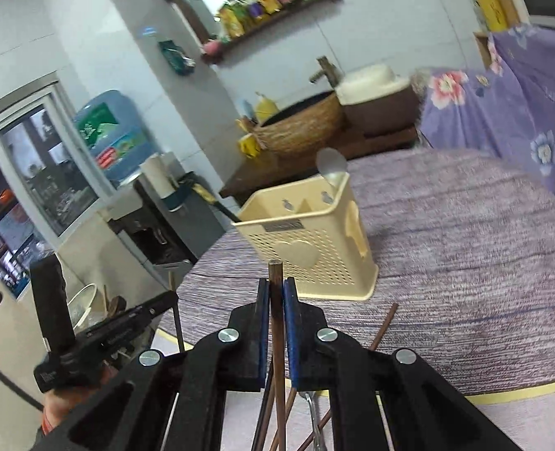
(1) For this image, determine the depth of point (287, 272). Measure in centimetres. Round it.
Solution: 35
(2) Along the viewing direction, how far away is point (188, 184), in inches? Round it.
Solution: 40
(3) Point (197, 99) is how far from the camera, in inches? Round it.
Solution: 40
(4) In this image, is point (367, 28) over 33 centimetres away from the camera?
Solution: yes
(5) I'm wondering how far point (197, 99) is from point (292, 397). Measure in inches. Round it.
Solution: 46
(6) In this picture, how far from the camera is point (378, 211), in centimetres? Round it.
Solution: 44
